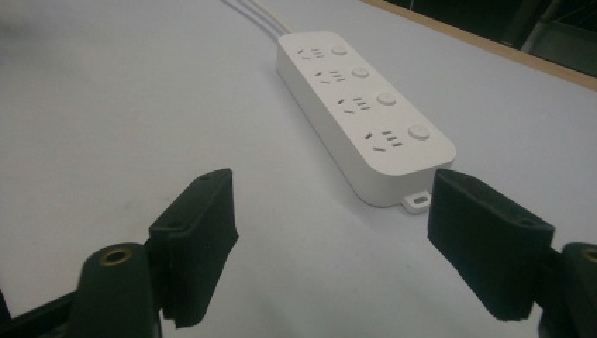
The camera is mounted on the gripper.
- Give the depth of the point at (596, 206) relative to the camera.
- Around 21.4cm.
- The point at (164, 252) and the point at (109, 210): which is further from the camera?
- The point at (109, 210).
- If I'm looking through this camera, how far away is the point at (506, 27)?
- Around 161.3cm.
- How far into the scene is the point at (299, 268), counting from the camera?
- Around 16.8cm.
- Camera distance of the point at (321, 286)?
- Around 16.2cm.
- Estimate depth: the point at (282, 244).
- Around 17.7cm.
